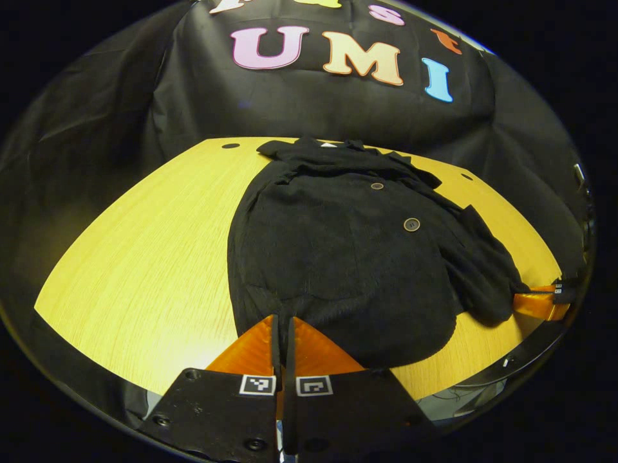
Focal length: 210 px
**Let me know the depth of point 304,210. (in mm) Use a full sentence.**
The z-distance from the camera to point 304,210 is 235 millimetres.

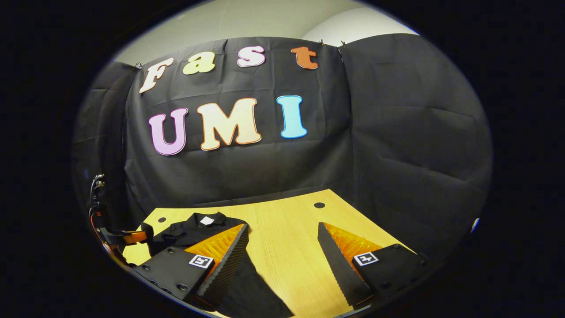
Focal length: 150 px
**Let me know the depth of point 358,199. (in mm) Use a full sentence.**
The z-distance from the camera to point 358,199 is 1034 millimetres.

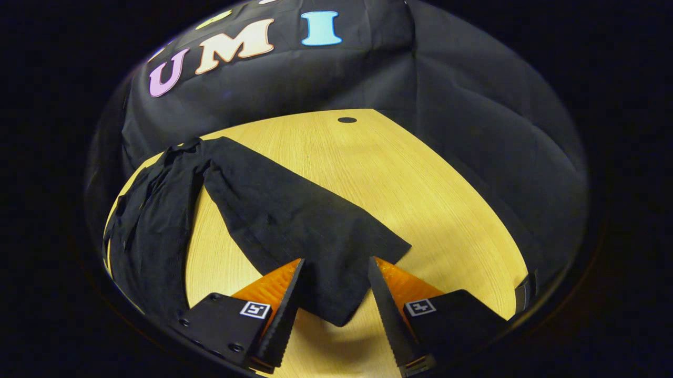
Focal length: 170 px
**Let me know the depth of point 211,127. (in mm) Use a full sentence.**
The z-distance from the camera to point 211,127 is 562 millimetres.

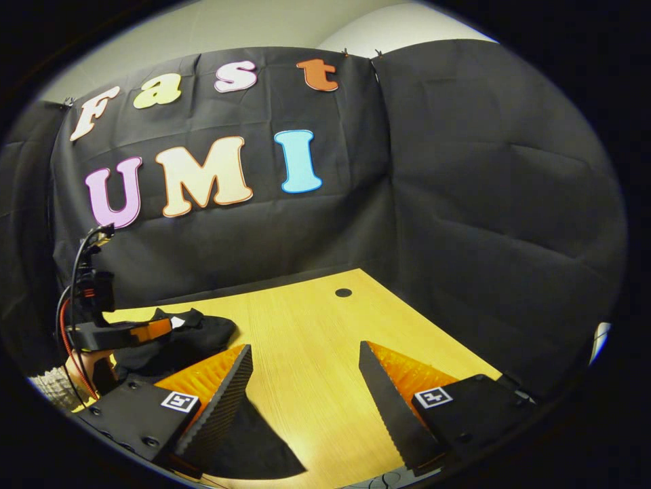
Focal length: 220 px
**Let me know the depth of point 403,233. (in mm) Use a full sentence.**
The z-distance from the camera to point 403,233 is 1079 millimetres.

